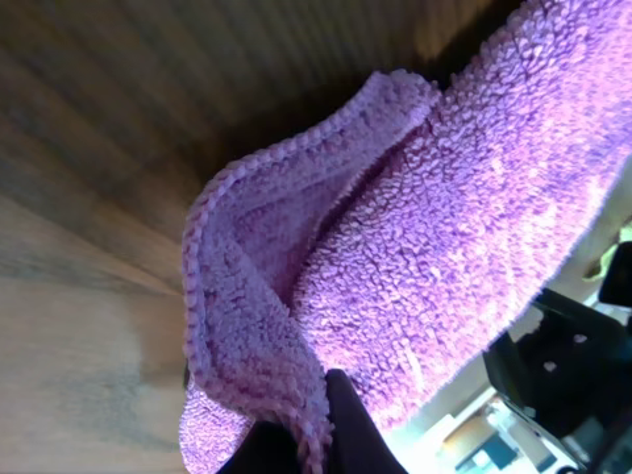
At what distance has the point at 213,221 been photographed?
0.302 feet

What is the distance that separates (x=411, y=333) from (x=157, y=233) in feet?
0.266

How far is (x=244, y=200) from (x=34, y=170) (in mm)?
41

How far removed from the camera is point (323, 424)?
0.220 feet

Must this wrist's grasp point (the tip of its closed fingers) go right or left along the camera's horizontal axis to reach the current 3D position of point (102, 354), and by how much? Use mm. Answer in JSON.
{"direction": "left", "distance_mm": 57}

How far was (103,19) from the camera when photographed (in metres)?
0.063

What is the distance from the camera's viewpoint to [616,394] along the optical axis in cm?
20.9

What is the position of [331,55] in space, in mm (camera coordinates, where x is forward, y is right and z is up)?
(93, 3, 39)

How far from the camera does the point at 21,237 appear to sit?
7.9cm

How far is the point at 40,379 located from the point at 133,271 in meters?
0.040

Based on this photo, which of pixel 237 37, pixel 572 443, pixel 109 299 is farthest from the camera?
pixel 572 443

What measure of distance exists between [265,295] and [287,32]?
54 millimetres

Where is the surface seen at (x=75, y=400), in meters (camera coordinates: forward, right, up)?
(0.123, -0.070, -0.048)

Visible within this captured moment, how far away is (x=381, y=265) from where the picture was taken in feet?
0.401

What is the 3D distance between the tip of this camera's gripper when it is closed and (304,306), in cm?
3.1

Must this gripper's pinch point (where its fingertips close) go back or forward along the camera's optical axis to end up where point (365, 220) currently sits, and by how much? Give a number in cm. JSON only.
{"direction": "forward", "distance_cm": 2.1}

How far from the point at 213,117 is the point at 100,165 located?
23mm

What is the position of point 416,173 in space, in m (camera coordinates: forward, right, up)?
(0.113, 0.026, 0.017)

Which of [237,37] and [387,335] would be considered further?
[387,335]

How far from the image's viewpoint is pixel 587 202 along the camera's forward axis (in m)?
0.135

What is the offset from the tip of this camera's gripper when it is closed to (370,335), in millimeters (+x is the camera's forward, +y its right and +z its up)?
(36, 19, 4)

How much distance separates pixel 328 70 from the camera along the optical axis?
9.5cm

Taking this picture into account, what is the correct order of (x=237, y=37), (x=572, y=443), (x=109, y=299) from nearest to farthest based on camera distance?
(x=237, y=37) → (x=109, y=299) → (x=572, y=443)

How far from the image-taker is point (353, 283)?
4.83 inches

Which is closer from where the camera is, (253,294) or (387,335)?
(253,294)

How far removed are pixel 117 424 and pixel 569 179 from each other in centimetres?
16.7

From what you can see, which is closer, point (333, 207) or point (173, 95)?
point (173, 95)
